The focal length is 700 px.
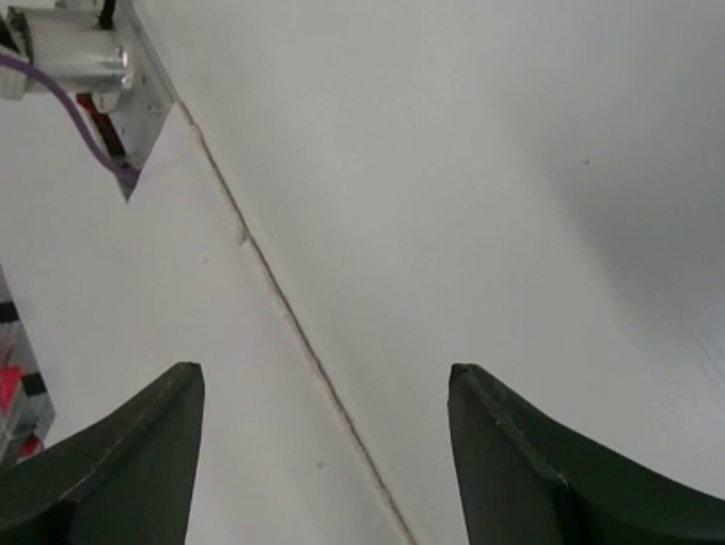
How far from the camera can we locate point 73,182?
2.286 feet

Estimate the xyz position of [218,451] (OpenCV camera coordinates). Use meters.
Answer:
(-0.118, 0.147, 0.570)

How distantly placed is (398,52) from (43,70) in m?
0.311

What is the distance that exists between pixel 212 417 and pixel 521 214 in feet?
1.117

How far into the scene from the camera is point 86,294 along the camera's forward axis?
2.371 feet

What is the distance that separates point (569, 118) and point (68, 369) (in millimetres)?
684

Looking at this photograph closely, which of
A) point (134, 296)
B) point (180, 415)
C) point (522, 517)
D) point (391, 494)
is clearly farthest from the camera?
point (134, 296)

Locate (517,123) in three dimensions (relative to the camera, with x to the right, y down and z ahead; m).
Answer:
(0.071, -0.068, 0.324)

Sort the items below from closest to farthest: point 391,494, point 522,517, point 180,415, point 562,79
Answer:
point 522,517 < point 180,415 < point 562,79 < point 391,494

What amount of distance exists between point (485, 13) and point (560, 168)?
8.1 cm

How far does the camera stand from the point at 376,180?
0.395 metres

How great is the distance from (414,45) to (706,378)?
0.208 metres

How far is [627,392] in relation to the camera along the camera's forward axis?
1.005ft

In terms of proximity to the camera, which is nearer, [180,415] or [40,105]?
[180,415]

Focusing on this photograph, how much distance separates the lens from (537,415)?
0.365 ft

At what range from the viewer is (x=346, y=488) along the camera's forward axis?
17.97 inches

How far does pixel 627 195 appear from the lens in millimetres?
292

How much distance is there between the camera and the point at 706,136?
0.266 meters

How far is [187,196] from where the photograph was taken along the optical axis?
53.8cm

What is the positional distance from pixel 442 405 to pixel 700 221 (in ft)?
0.558

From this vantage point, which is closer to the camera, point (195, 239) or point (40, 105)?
point (195, 239)

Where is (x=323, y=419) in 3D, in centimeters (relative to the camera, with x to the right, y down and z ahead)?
(-2.6, 9.7, 46.2)

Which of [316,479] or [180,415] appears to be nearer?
[180,415]
